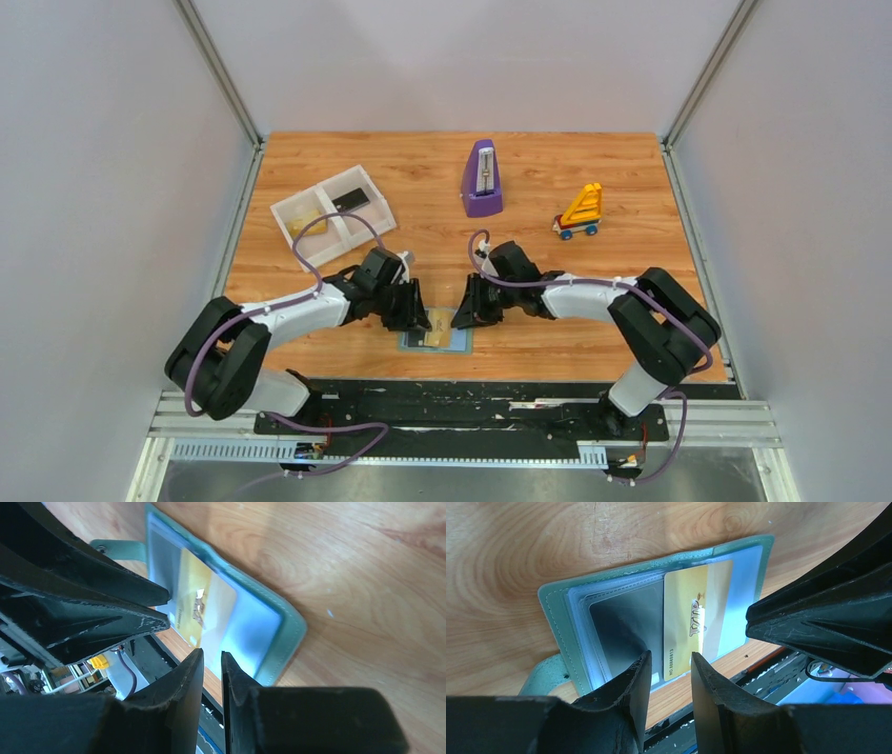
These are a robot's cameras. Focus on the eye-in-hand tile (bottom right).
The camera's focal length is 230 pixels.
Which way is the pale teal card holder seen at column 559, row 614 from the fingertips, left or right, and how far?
Left 5.5 cm.
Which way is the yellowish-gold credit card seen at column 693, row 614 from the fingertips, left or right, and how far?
Right 1.5 cm.
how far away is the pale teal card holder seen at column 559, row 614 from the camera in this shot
11.1 cm.
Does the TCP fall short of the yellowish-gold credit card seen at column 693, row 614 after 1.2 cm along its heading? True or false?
True.
